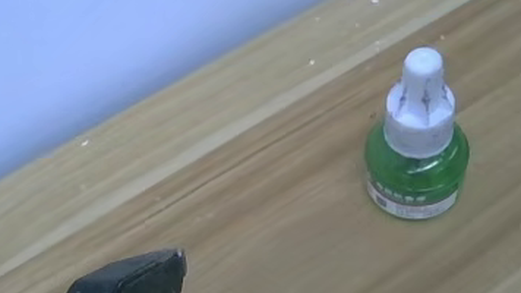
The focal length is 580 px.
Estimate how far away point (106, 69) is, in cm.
30.0
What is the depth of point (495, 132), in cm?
28.7
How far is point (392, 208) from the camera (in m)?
0.26
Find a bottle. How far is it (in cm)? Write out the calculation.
Position in the image: (417, 148)
Edge pixels: (370, 133), (463, 133)
Size in the image = 463 - 370 = 93 px
Actual size: about 3.9 cm
Distance = focal length * actual size / size in the image = 580 * 3.9 / 93 = 24.3 cm
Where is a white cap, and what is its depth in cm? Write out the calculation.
Position in the image: (422, 103)
Edge pixels: (387, 100), (454, 105)
Size in the image = sqrt((454 - 387)^2 + (105 - 100)^2) = 67 px
Actual size: about 2.6 cm
Distance = focal length * actual size / size in the image = 580 * 2.6 / 67 = 22.5 cm
